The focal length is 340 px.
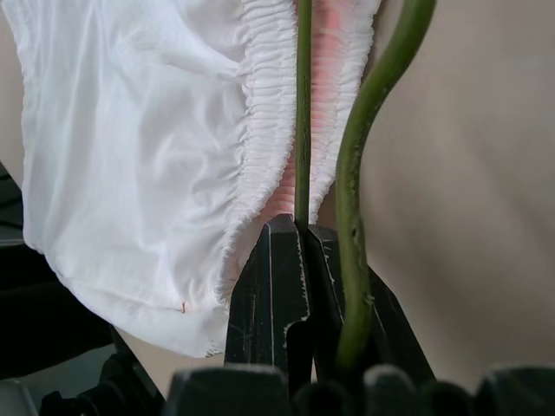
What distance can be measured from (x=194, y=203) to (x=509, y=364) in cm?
13.8

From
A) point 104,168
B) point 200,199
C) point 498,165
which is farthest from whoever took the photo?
point 104,168

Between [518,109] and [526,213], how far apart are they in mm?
30

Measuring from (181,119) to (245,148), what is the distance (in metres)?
0.048

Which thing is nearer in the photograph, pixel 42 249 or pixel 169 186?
pixel 169 186

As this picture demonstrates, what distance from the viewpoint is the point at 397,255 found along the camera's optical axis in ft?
0.392

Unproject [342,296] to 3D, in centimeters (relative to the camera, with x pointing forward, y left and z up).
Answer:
(6.1, -1.2, -1.6)

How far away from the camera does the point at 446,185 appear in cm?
10.9

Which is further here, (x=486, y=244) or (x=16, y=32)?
(x=16, y=32)

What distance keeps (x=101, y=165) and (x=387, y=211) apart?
0.198 meters

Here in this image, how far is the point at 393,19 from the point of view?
0.375 feet

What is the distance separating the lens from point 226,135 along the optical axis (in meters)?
0.152

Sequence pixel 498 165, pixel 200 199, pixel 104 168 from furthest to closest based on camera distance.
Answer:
pixel 104 168, pixel 200 199, pixel 498 165

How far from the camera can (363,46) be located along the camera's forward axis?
117 millimetres

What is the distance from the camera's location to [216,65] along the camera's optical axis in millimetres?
150

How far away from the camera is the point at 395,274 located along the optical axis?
12.0cm

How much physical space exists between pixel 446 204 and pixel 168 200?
136 millimetres

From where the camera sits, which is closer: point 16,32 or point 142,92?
point 142,92

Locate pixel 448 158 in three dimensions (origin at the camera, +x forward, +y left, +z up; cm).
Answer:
(10.9, -5.5, 1.5)

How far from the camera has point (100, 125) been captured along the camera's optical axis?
8.82 inches

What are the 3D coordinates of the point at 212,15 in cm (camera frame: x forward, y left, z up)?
(14.4, 2.7, 8.1)

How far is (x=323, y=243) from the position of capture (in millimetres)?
71

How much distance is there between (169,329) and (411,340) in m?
0.161
